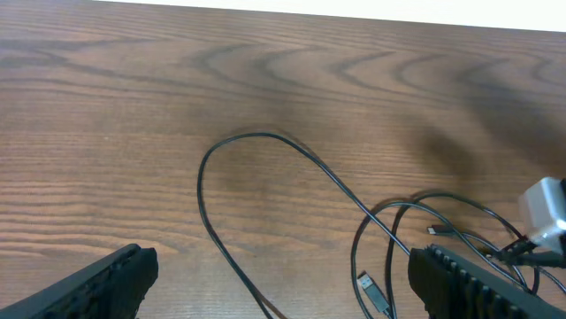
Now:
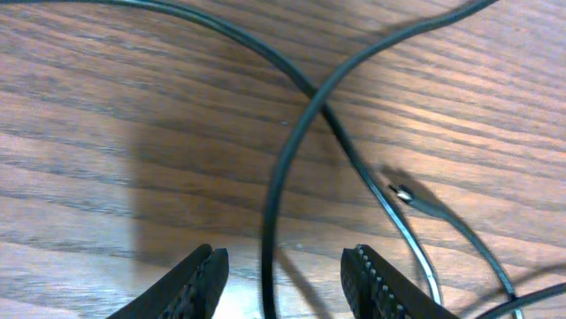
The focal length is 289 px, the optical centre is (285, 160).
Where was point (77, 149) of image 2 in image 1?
[312, 200]
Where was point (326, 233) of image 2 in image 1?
[387, 218]
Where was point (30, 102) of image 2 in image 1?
[300, 189]
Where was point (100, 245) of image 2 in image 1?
[321, 226]
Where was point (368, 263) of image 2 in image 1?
on the gripper
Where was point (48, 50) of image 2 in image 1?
[302, 176]
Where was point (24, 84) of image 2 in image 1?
[298, 185]
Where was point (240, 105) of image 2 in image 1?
[351, 182]
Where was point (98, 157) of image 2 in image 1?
[317, 201]
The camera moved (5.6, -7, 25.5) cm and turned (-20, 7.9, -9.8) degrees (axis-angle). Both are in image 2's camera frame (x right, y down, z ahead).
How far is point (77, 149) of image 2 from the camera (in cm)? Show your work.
Same point in image 1: (312, 200)
Lens distortion: small
Without the rotation = (312, 200) rotated by (20, -7.9, 9.8) degrees = (273, 99)
Disparity in x = 273 - 77 = 196 px
Pixels from centre = 273 - 285 = -12 px
Depth = (focal length * move right - pixels from centre * move ahead) / disparity = (289 * 5.6 - (-12) * 25.5) / 196 = (1618.4 - (-306)) / 196 = 1924.4 / 196 = 9.8 cm
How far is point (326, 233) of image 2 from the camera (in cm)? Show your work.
Same point in image 1: (387, 218)
Lens distortion: small
Without the rotation = (387, 218) rotated by (20, -7.9, 9.8) degrees = (340, 129)
Disparity in y = 129 - 233 = -104 px
Pixels from centre = 129 - 160 = -31 px
Depth = (focal length * move down - pixels from centre * move ahead) / disparity = (289 * (-7) - (-31) * 25.5) / (-104) = (-2023 - (-790.5)) / (-104) = -1232.5 / (-104) = 11.9 cm
